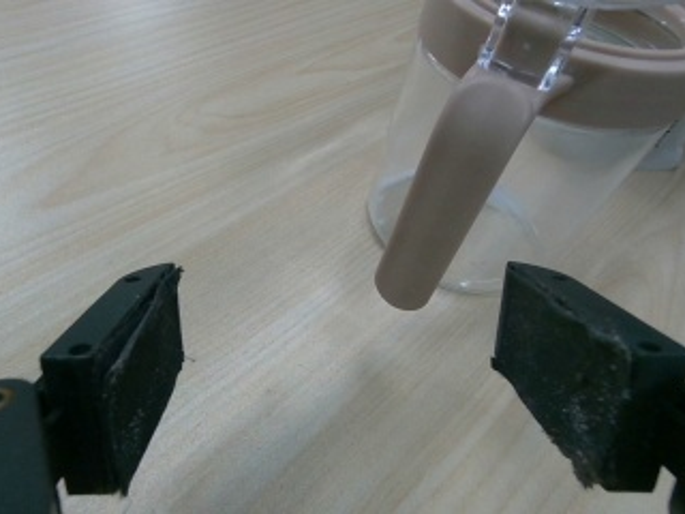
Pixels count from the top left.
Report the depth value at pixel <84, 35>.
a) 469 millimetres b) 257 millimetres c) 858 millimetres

b)

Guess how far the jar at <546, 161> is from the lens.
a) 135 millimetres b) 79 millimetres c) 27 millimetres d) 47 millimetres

a)

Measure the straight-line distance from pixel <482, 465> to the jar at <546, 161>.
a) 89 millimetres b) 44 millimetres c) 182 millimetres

a)

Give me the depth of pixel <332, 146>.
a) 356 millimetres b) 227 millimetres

b)

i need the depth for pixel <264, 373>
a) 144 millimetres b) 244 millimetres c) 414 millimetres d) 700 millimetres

a)

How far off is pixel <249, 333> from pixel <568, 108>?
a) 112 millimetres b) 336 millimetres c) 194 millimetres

a)

